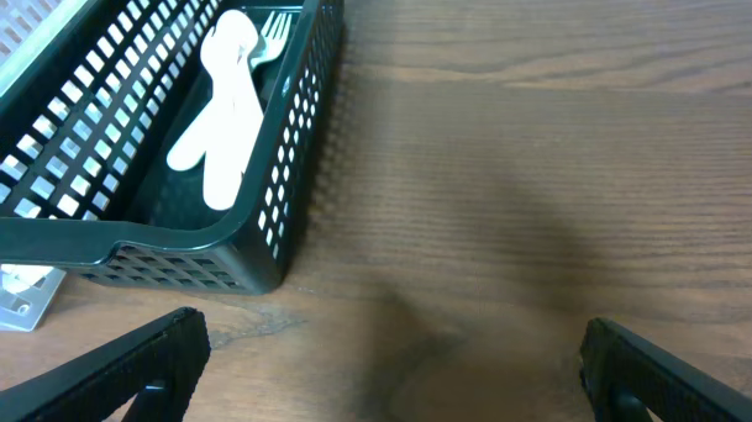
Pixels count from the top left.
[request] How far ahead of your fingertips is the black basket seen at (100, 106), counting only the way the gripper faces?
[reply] approx. 15 centimeters
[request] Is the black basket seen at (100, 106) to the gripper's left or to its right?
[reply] left
